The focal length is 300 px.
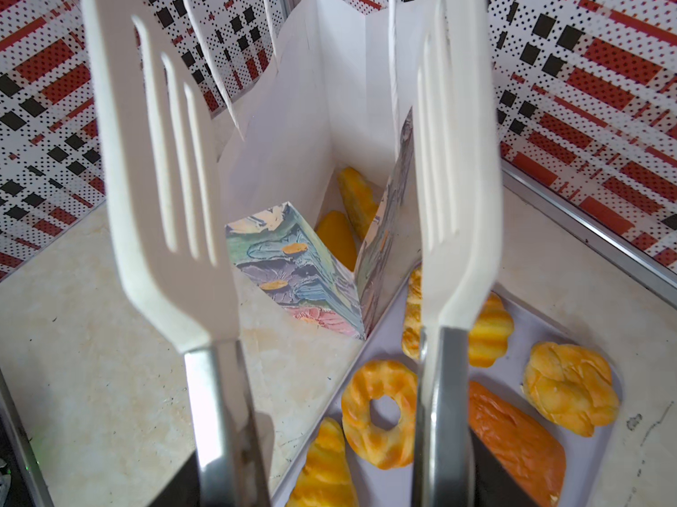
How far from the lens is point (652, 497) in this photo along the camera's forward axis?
12.70 inches

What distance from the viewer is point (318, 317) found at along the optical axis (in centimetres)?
38.9

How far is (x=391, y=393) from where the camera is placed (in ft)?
1.165

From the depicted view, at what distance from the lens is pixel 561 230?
42.9cm

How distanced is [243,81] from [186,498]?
2.334 feet

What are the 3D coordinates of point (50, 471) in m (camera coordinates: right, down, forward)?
(-0.359, 0.254, 0.378)

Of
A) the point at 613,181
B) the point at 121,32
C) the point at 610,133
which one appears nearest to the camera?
the point at 121,32

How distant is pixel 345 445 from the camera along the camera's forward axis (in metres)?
0.358

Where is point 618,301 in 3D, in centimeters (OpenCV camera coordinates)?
(35.8, 5.8, 39.1)

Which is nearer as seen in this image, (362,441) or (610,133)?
(362,441)

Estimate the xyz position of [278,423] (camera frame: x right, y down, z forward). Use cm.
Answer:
(-7.4, 19.5, 37.5)

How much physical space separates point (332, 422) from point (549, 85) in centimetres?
47.3

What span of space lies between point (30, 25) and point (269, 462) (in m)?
0.568

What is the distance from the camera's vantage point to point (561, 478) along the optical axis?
0.314 meters

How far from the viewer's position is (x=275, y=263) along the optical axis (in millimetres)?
229

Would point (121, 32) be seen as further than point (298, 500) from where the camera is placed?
No

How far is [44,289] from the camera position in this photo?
46.4cm

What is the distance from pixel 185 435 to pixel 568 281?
1.735ft

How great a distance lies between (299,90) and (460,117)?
0.235 meters

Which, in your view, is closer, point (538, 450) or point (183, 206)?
point (183, 206)

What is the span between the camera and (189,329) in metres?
0.061

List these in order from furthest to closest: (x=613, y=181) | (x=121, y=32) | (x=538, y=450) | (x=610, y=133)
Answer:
(x=613, y=181) > (x=610, y=133) > (x=538, y=450) > (x=121, y=32)

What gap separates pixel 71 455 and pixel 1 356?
186mm
